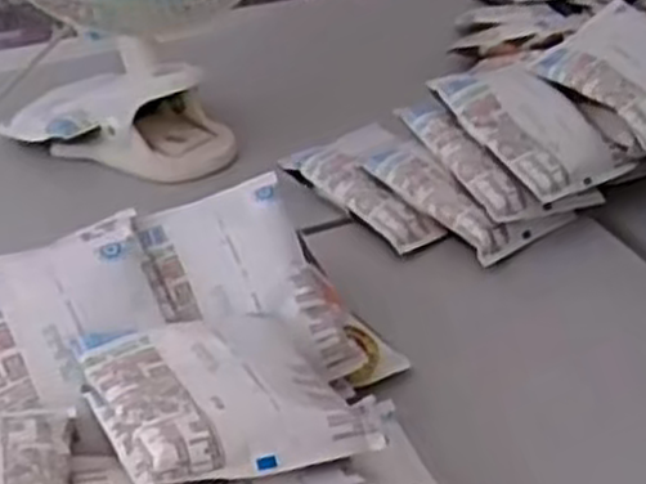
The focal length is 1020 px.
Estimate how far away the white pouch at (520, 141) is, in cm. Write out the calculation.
Edges: (428, 83), (636, 164)
Actual size ≈ 15.8 cm
Size in pixels = √((636 − 428)² + (164 − 83)²) = 223 px
Distance from the camera = focal length × actual size ÷ size in pixels = 1020 × 15.8 ÷ 223 = 72.3 cm
